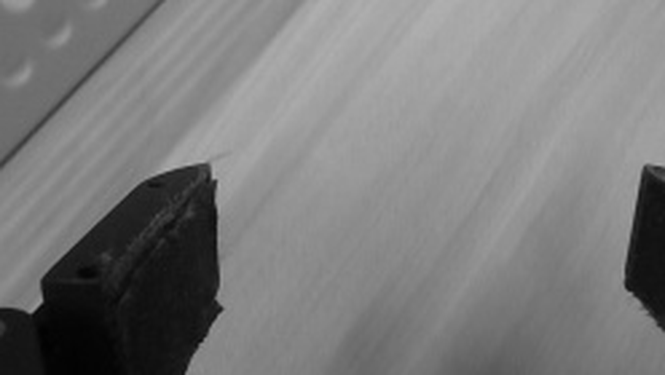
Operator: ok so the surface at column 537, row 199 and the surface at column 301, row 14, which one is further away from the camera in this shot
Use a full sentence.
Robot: As for the surface at column 537, row 199 and the surface at column 301, row 14, the farther away is the surface at column 301, row 14.
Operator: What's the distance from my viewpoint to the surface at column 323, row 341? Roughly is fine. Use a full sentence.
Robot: The surface at column 323, row 341 appears at a camera distance of 141 mm.
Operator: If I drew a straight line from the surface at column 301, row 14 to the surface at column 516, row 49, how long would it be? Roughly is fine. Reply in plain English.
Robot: Straight-line distance, the surface at column 301, row 14 to the surface at column 516, row 49: 65 mm.
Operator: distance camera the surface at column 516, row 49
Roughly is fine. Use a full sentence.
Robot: The picture puts the surface at column 516, row 49 at a depth of 158 mm.
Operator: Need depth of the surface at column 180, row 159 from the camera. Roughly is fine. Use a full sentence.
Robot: Along the camera's viewing axis, the surface at column 180, row 159 is 168 mm out.
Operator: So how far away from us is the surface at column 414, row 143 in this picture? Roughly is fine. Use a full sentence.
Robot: The depth at the surface at column 414, row 143 is 154 mm.
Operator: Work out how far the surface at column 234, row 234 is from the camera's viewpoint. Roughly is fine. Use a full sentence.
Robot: Measured from the camera, the surface at column 234, row 234 is 156 mm away.
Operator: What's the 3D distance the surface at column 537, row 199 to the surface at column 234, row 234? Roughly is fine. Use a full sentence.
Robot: The direct distance between the surface at column 537, row 199 and the surface at column 234, row 234 works out to 78 mm.
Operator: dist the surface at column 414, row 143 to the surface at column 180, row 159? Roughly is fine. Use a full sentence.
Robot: In the real scene, the surface at column 414, row 143 and the surface at column 180, row 159 are separated by 66 mm, point to point.
